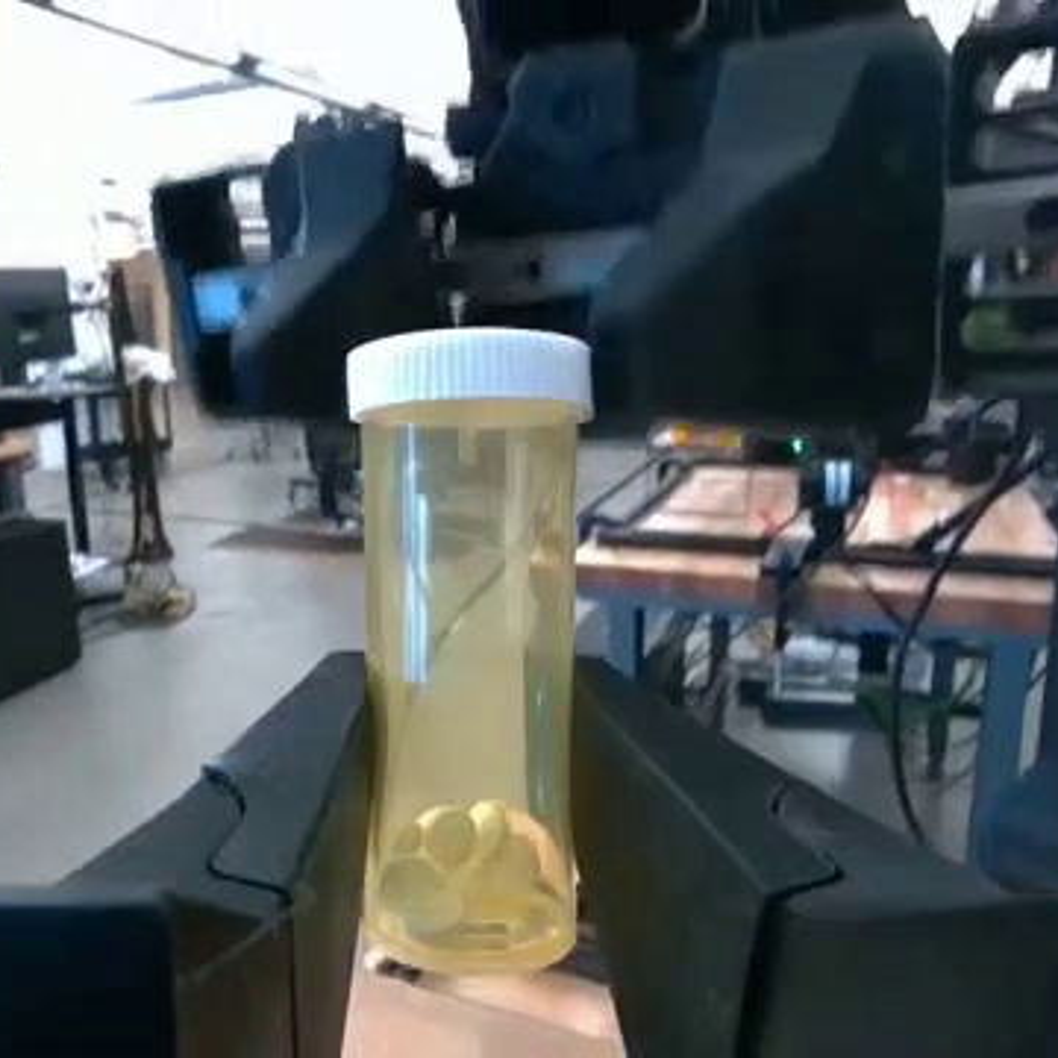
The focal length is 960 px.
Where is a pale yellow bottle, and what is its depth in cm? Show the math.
Location: (468, 398)
Opposite edges: (468, 330), (468, 974)
Apparent size = 974 - 330 = 644 px
Actual size: about 6.3 cm
Depth = focal length * actual size / apparent size = 960 * 6.3 / 644 = 9.4 cm
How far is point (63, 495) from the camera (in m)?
4.845
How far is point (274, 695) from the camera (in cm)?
325.7
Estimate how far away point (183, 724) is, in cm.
306.1
